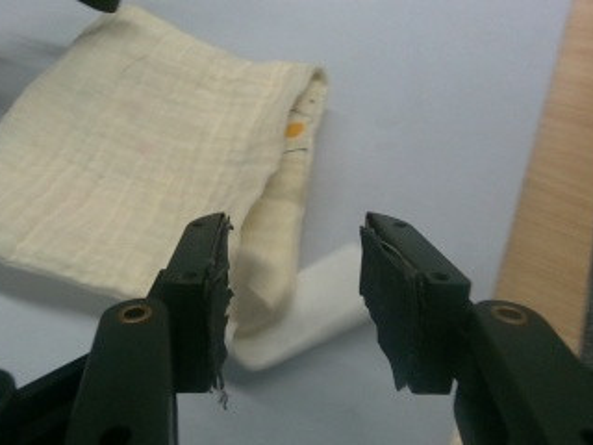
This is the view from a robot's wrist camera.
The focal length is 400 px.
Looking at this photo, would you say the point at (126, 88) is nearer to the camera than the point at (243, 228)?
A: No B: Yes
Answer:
A
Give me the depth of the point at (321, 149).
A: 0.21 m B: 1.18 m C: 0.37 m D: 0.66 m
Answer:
A
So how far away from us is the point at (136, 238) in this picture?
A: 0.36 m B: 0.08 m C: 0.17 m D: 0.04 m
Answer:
C
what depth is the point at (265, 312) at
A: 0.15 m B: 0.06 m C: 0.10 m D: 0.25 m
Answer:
A
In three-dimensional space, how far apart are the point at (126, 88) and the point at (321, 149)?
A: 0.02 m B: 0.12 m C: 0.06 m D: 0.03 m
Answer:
B
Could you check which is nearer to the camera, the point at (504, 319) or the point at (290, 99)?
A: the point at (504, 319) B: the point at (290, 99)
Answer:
A
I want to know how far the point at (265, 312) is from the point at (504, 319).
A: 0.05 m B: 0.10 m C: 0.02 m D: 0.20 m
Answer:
B
